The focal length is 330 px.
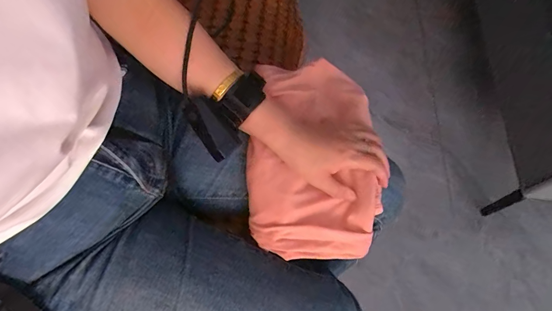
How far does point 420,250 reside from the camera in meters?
0.81

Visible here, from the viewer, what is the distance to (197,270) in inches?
14.29

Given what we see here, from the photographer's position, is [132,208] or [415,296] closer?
[132,208]

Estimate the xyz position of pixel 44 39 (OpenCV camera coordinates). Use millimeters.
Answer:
(-139, -70, 200)

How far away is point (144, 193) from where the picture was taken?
0.37m

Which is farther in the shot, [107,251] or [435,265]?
[435,265]

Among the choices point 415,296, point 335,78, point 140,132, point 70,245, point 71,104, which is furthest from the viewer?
point 415,296

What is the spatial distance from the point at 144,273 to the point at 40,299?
9.9cm

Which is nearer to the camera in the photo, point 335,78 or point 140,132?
point 140,132

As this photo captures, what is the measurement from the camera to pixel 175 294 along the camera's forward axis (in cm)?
34.7

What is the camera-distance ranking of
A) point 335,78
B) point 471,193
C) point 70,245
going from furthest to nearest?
point 471,193 > point 335,78 > point 70,245

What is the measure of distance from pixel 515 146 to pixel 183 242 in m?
0.77

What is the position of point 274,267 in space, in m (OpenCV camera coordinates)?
(-0.002, 0.135, 0.400)

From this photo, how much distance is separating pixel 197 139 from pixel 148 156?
6.2 centimetres

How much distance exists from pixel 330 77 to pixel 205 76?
182 millimetres

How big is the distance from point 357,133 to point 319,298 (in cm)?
19.9

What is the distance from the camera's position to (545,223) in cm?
79.4

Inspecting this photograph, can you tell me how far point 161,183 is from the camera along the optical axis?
15.58 inches

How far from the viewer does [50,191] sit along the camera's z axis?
288 millimetres

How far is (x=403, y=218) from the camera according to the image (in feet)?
2.74

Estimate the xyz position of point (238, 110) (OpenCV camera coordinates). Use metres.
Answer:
(-0.043, -0.051, 0.377)

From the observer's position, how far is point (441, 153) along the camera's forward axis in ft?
2.97

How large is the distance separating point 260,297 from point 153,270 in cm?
11.9
